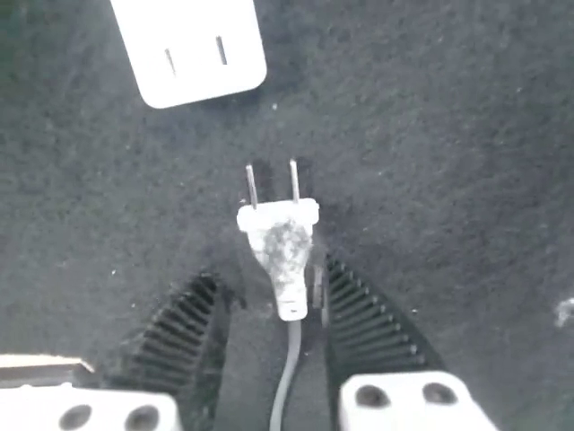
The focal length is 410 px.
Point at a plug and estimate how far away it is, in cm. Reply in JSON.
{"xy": [279, 243], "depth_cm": 12.3}
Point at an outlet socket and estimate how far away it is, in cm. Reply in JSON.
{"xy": [193, 49], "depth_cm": 9.3}
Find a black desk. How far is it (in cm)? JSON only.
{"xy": [447, 135], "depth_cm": 12.0}
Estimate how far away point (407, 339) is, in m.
0.090
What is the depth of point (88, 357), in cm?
15.3
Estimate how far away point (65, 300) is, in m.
0.142
